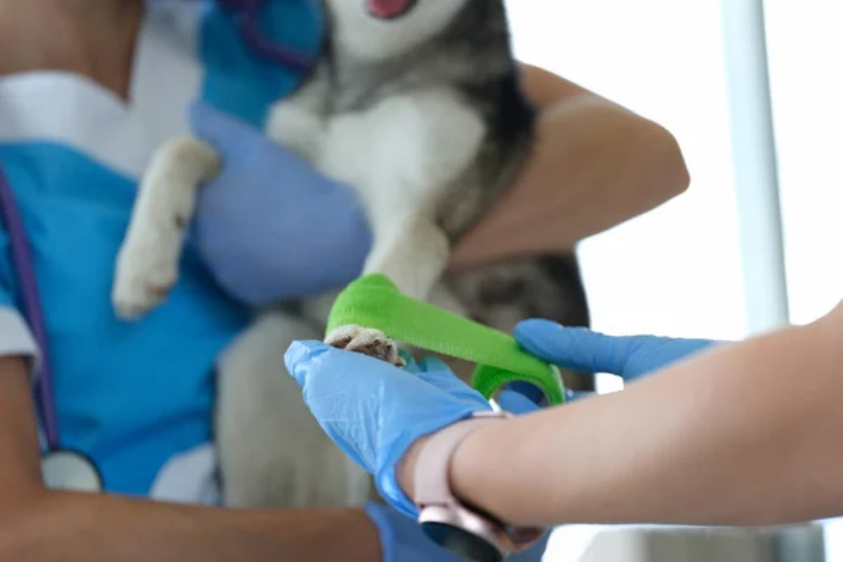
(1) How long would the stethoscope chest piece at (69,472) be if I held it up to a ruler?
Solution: Approx. 48 mm
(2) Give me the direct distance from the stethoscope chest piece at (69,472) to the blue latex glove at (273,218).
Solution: Approx. 252 mm
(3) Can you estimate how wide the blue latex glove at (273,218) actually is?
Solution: Approx. 120 mm
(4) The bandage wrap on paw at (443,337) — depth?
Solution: Approx. 761 mm
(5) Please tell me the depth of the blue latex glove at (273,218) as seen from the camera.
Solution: Approx. 1001 mm
